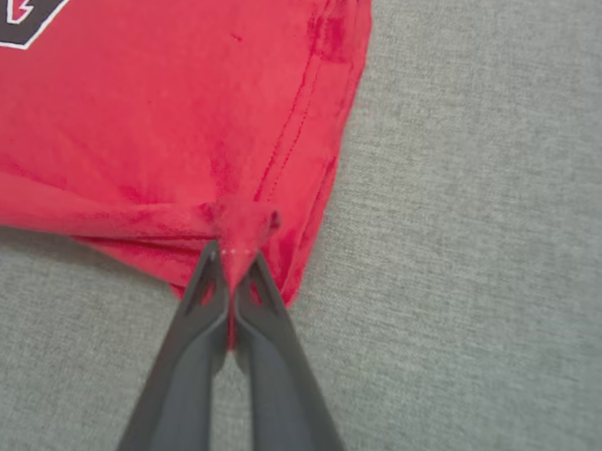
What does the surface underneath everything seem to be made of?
Woven fabric
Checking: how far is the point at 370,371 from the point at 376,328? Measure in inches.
0.5 in
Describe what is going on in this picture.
A gripper with two dark grey fingers is pinching the edge of a piece of red cloth, bunching it up slightly. The cloth lies on a plain grey woven surface, and part of a black and white design shows on it at the top left.
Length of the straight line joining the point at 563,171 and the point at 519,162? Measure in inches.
0.6 in
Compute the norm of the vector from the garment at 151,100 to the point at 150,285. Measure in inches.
3.0 in
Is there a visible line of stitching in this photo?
Yes, there is.
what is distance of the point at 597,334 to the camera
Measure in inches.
5.5 in
